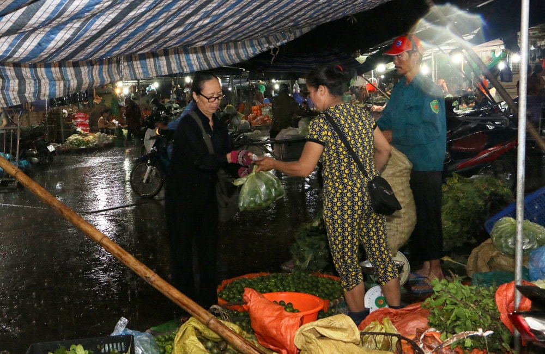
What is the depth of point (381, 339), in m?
2.881
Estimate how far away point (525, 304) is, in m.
2.568
